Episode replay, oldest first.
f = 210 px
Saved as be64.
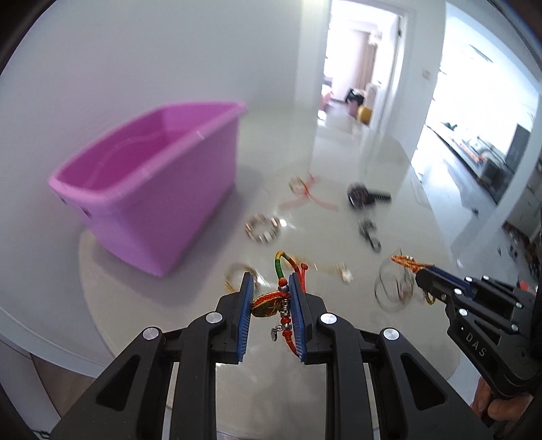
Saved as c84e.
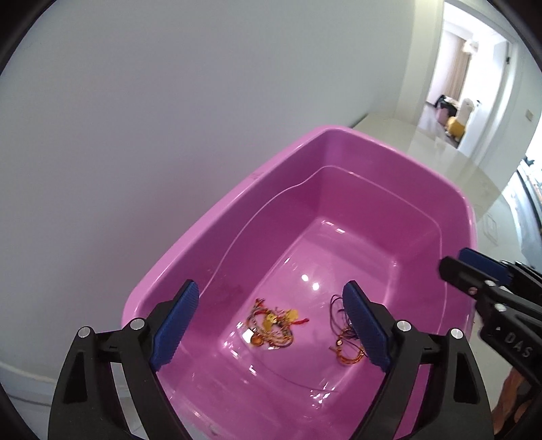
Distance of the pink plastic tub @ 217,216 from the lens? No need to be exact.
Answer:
Approx. 17 cm.
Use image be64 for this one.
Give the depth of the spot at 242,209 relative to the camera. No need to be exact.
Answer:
Approx. 41 cm.
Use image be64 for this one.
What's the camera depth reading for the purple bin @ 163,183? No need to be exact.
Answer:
Approx. 21 cm.
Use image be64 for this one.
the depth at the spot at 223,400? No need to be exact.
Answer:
Approx. 18 cm.
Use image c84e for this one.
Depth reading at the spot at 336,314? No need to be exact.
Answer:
Approx. 28 cm.
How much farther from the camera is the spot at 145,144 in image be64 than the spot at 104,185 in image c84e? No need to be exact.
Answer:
23 cm.
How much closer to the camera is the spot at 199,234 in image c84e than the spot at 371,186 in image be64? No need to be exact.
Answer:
35 cm.
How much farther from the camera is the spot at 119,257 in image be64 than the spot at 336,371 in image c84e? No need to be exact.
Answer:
5 cm.
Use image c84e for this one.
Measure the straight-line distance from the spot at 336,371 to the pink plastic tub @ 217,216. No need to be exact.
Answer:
Approx. 26 cm.
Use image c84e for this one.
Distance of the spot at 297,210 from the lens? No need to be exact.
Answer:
Approx. 30 cm.
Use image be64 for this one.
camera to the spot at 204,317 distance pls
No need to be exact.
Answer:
Approx. 8 cm.
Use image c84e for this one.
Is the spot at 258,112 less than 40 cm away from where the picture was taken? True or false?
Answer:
True.
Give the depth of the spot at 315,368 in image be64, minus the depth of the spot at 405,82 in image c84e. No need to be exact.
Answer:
-101 cm.
